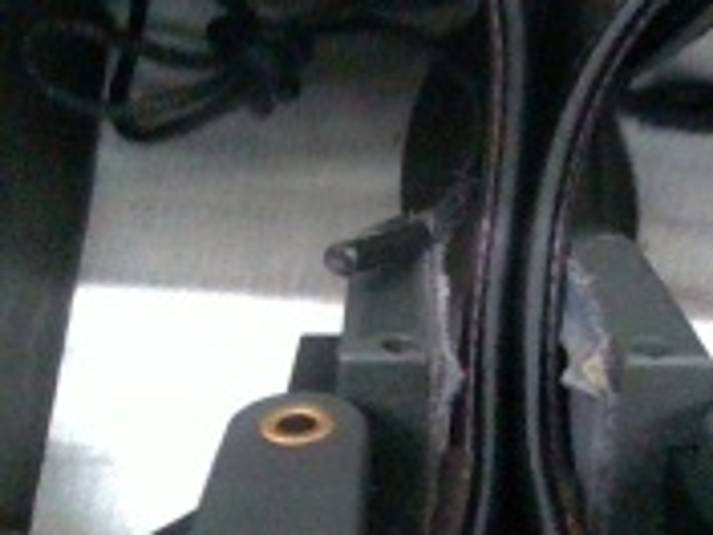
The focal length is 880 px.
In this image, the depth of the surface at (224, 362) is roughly 8.0 inches.
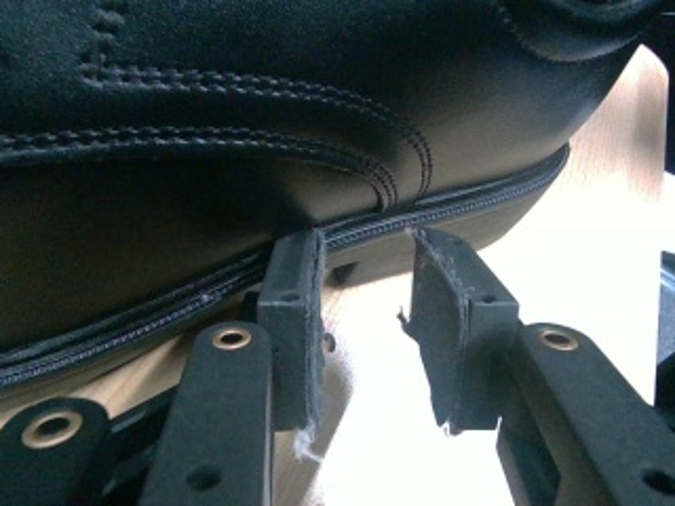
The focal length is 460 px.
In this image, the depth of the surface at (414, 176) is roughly 4.6 inches.
